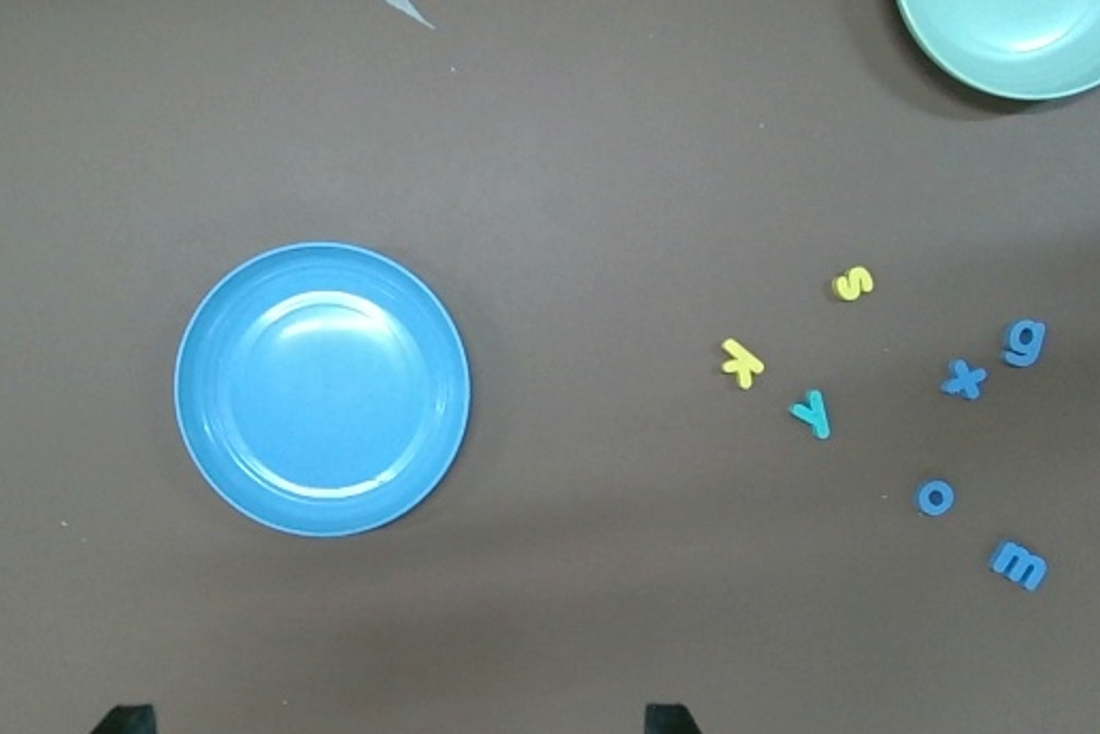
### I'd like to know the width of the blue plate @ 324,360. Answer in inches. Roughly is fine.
8

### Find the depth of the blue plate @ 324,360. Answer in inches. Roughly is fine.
22

